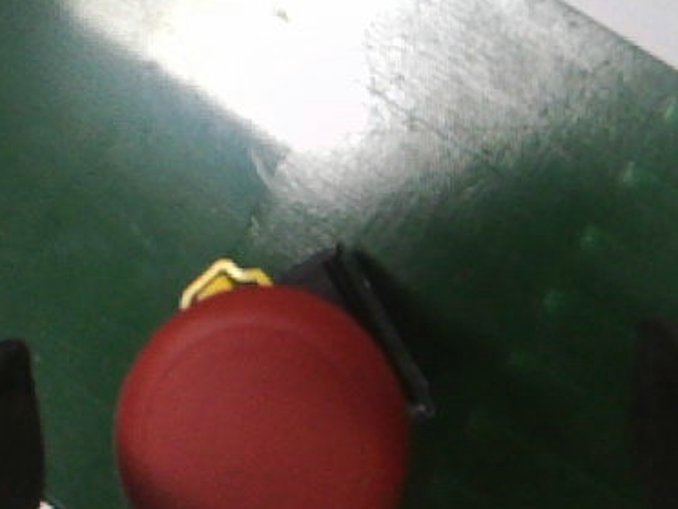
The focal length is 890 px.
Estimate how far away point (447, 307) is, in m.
0.17
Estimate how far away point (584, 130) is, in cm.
16.7
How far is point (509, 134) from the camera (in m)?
0.17
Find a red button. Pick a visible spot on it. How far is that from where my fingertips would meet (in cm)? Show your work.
Where the fingertips would meet: at (343, 400), depth ≈ 11.7 cm
Red button: at (265, 418), depth ≈ 10.3 cm
Forward = object depth - fingertip depth = 10.3 - 11.7 = -1.4 cm
Right of the fingertips ≈ -0.9 cm
Down from the fingertips ≈ -0.2 cm
Straight-line distance = √(forward² + right² + down²) = √((-1.4)² + (-0.9)² + (-0.2)²) = 1.7 cm
